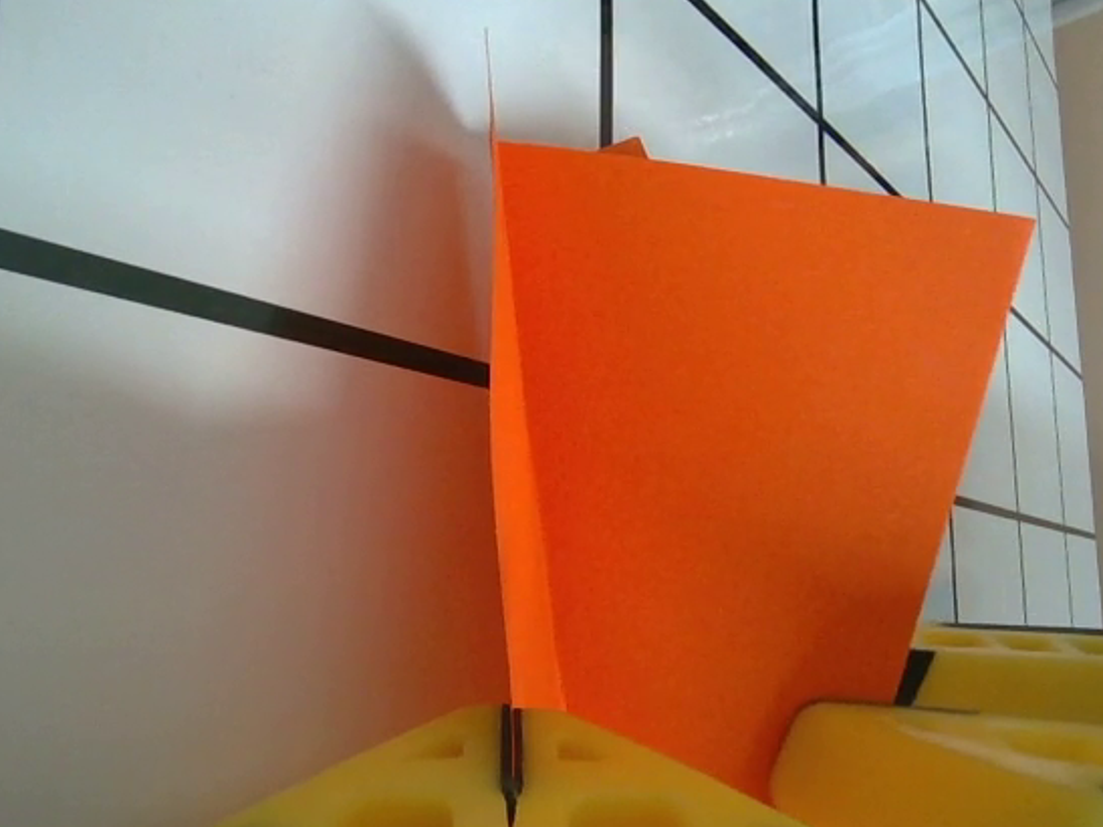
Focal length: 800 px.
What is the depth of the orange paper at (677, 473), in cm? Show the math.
Physical span: about 6.0 cm
Opposite edges: (492, 444), (946, 515)
Apparent span = sqrt((946 - 492)^2 + (515 - 444)^2) = 460 px
Depth = focal length * physical span / apparent span = 800 * 6.0 / 460 = 10.4 cm
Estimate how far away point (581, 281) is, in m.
0.10
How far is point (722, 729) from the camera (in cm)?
11.4
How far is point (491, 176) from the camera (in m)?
0.13
